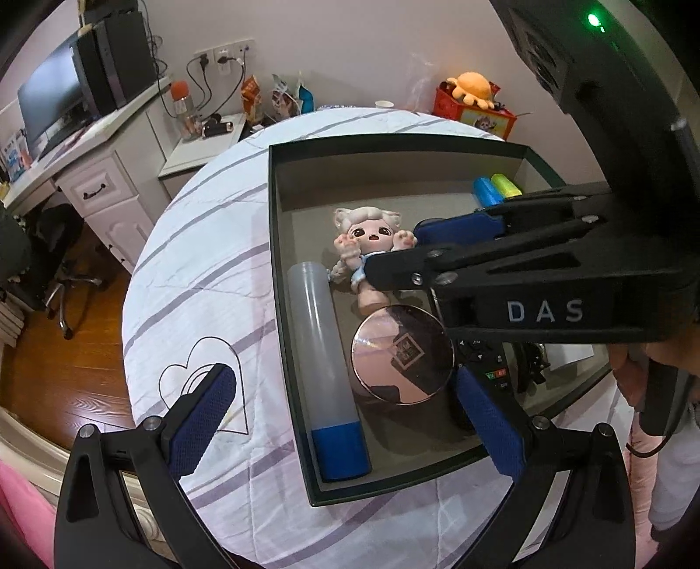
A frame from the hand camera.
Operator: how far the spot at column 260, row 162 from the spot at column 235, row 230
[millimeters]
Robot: 105 millimeters
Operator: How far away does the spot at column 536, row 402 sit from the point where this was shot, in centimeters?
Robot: 14.0 centimeters
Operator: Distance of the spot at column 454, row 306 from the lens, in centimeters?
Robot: 6.8 centimeters
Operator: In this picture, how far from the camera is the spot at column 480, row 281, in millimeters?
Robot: 63 millimeters
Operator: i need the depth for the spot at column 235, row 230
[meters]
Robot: 0.212 meters
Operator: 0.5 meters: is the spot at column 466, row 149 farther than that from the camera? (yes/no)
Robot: no
